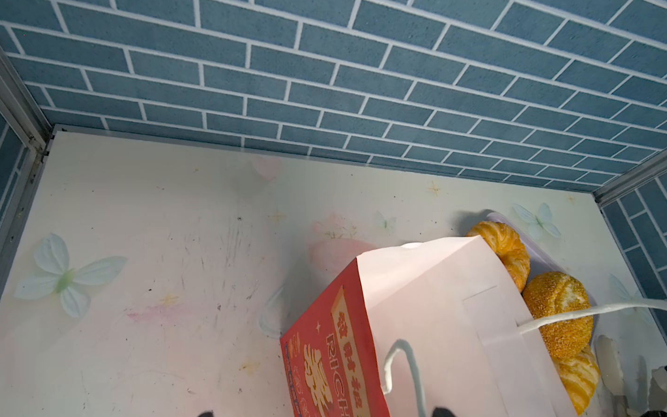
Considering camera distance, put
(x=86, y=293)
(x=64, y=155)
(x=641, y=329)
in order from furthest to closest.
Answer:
(x=641, y=329) → (x=64, y=155) → (x=86, y=293)

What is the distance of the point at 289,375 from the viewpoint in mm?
390

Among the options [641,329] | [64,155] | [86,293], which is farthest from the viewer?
[641,329]

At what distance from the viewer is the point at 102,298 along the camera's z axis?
39.6 cm

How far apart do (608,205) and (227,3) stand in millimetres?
957

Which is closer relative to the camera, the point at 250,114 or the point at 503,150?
the point at 250,114

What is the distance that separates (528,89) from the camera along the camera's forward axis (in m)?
0.552

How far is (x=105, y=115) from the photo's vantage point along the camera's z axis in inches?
20.13

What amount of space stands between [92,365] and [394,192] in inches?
21.33

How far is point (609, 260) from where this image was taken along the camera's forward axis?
728 mm

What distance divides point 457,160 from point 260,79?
427 mm

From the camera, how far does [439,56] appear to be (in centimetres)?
48.7

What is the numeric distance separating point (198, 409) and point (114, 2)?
0.469 meters

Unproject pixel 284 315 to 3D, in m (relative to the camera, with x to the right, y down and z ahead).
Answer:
(-0.073, 0.149, 0.452)

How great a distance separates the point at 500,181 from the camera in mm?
760

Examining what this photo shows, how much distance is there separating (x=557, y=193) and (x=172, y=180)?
2.797 ft

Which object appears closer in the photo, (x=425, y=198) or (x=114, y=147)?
(x=114, y=147)

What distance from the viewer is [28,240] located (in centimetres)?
41.0

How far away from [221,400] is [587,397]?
1.760 ft

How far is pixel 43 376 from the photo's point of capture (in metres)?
0.338

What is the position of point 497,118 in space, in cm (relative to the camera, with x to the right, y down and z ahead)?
(29.6, -14.8, 59.9)

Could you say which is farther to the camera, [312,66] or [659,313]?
[659,313]

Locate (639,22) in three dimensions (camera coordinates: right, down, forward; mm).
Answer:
(421, -237, 478)
